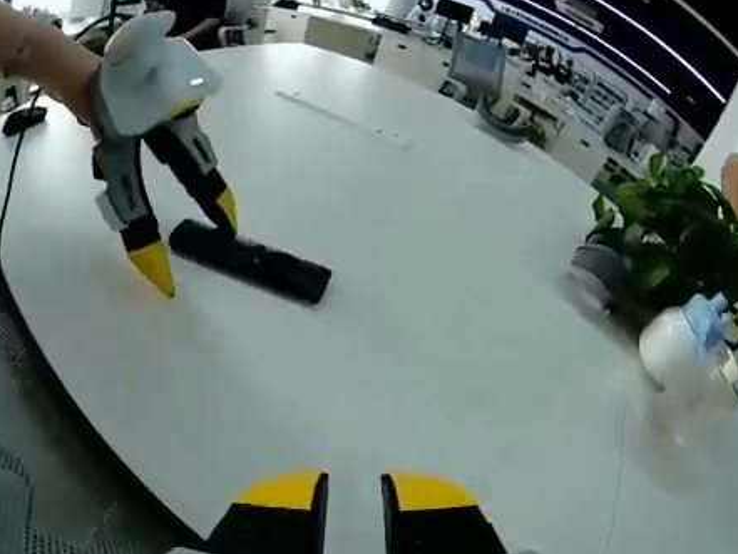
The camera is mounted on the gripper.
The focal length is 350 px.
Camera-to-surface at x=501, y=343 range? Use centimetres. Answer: Depth: 32.8 centimeters.
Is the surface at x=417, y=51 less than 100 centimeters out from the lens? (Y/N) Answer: N
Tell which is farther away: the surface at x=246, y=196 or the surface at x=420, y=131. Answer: The surface at x=420, y=131, it's more distant.
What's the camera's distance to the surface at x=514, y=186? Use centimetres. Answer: That's 62.9 centimeters.
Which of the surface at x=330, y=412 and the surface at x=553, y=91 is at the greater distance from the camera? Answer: The surface at x=553, y=91 is farther.
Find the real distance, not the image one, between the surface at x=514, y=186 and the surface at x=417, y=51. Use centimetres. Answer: Approximately 233.9 centimeters.
